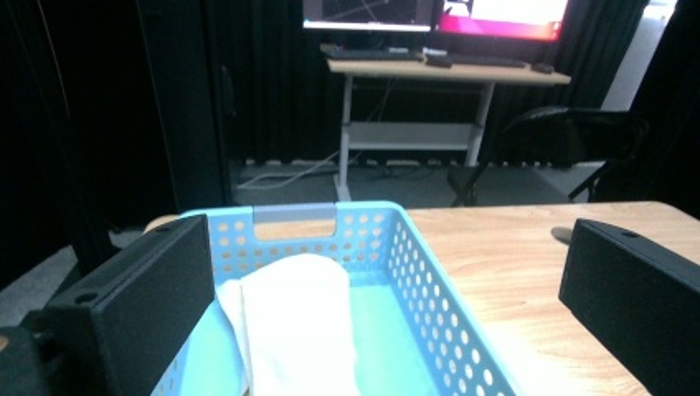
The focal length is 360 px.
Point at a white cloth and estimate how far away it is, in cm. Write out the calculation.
Location: (284, 306)
Opposite edges: (237, 332), (350, 322)
Apparent size = sqrt((350 - 237)^2 + (332 - 322)^2) = 113 px
True size: about 9.2 cm
Distance = focal length * true size / apparent size = 360 * 9.2 / 113 = 29.3 cm
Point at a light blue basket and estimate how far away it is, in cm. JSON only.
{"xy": [421, 344], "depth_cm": 30.4}
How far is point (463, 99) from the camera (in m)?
2.084
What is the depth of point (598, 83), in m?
2.227
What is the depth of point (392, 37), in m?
1.737
